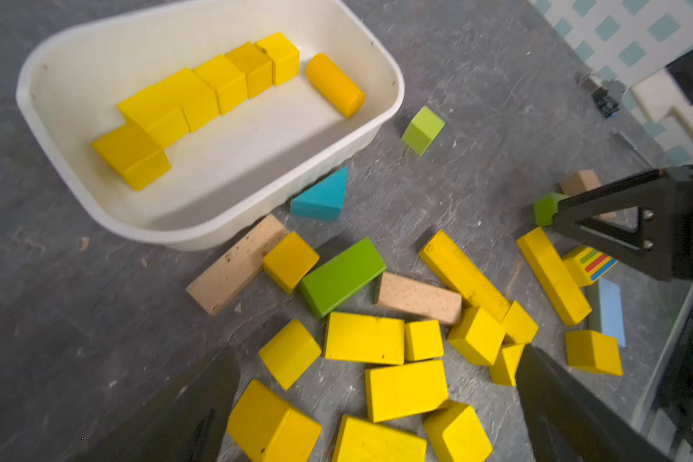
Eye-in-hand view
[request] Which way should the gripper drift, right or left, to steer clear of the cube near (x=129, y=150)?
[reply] Right
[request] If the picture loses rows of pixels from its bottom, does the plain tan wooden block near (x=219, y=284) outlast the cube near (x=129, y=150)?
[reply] No
